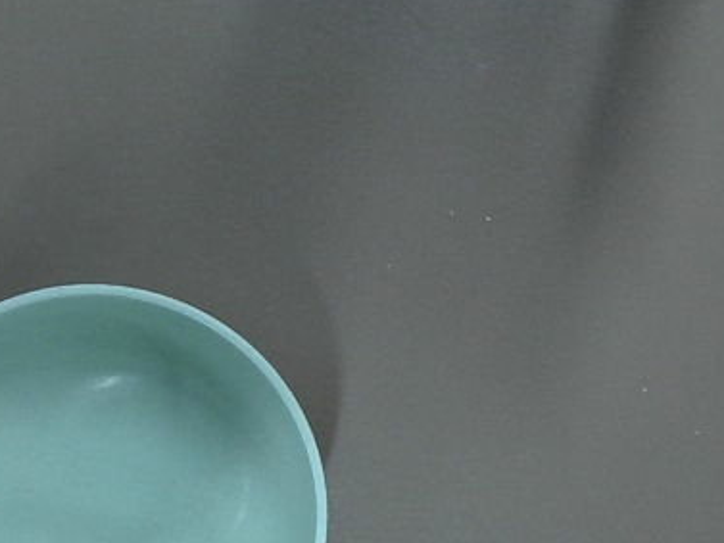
[request] Tell me how far into the scene the point at (590, 346) sits, measured from the camera.
A: 0.313 metres B: 0.097 metres C: 0.175 metres
[reply] A
[request] what is distance of the point at (229, 530) to the camera
A: 0.614 metres B: 0.299 metres C: 0.071 metres D: 0.146 metres
[reply] B
[request] Work out how far the point at (96, 386) is from the camera's viewpoint.
A: 0.136 metres B: 0.298 metres
[reply] B
[request] the depth at the point at (292, 235)?
A: 0.309 metres B: 1.336 metres C: 0.643 metres
[reply] A
[request] what is distance of the point at (592, 190) to the camera
A: 0.562 metres B: 0.313 metres
[reply] B
[request] Distance of the point at (482, 208) from the lens?
A: 0.588 metres B: 1.109 metres C: 0.312 metres
[reply] C
